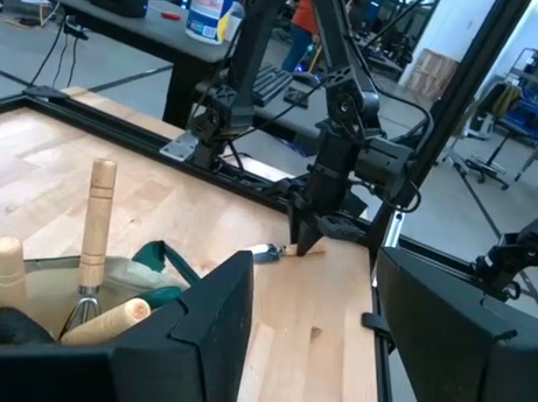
Figure out whether the pale wooden tool handle located at 104,167 lies left or right of the hand.
left
How far is it, along the gripper's heading, from the fingertips to the pale wooden tool handle located at 104,167? I need it in centimeters.
16.3
